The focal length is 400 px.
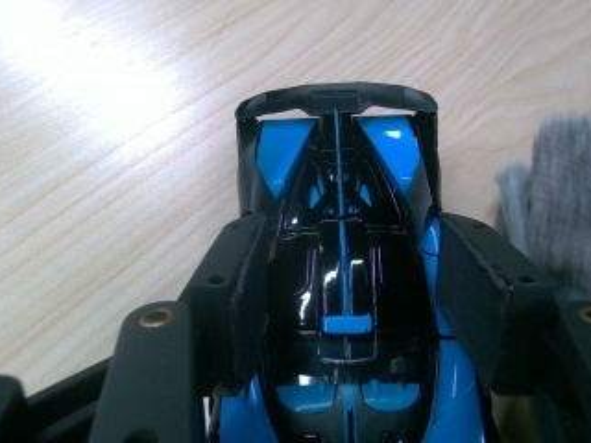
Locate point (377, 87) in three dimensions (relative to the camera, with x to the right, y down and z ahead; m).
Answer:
(0.027, -0.044, 0.130)

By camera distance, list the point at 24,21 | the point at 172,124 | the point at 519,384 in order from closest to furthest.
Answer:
the point at 519,384
the point at 172,124
the point at 24,21

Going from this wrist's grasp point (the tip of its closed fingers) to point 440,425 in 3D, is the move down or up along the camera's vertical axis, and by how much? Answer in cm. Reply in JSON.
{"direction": "down", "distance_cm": 3.2}

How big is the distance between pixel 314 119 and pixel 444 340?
3.07 inches

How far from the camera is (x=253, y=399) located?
3.21 inches

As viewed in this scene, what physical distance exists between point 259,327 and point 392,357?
0.028 m

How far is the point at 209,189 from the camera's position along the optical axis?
0.533 ft

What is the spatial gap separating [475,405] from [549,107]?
6.10 inches

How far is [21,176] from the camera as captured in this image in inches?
6.81

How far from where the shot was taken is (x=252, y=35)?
8.71 inches

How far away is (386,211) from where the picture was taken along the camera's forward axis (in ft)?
0.323

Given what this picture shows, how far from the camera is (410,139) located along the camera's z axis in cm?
11.8

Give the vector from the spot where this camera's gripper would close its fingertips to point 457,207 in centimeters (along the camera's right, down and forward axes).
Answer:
(4.6, -1.3, 3.6)

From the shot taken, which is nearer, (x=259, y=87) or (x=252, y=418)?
(x=252, y=418)

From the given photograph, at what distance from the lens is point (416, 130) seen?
0.120m

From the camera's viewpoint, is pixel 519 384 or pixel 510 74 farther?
pixel 510 74

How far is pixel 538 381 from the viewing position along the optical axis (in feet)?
0.221

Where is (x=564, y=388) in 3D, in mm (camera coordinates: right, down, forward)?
(41, 26, 59)

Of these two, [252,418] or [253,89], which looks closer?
[252,418]

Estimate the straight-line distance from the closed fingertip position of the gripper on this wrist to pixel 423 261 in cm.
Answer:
2.4

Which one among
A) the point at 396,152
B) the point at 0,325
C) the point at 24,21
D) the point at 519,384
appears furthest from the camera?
the point at 24,21

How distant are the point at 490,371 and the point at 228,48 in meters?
0.201

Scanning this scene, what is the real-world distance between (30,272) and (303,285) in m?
0.112

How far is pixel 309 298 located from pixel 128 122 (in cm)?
14.2

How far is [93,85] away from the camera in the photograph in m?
0.205

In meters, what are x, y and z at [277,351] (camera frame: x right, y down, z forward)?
(-0.004, 0.028, 0.085)

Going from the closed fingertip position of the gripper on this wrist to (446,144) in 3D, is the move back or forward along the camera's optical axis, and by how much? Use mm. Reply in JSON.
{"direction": "forward", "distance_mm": 55}
